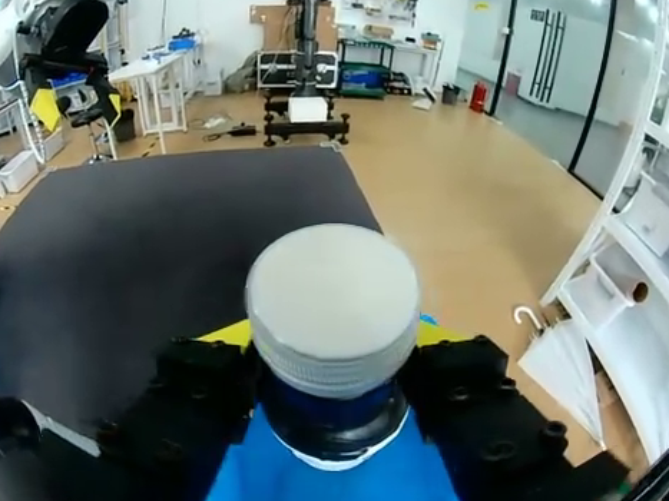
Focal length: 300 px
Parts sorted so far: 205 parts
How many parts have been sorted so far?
205 parts have been sorted so far.
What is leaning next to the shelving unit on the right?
A folded white umbrella
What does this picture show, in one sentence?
A gripper holds an object with a round whitish top in a workshop-like room, with a dark table, shelves and equipment around it.
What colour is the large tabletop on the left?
The tabletop is dark grey, almost black.
The surface at (406, 53) is how far from the camera, in meters?
about 3.62 metres
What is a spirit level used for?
A spirit level is used to check whether a surface is perfectly horizontal or vertical.
Checking: how far is the cap @ (335, 302) from the surface at (207, 112), in meters?
about 3.34 metres
For this image, determine the depth of the cap @ (335, 302). Measure in meters.
about 0.07 metres
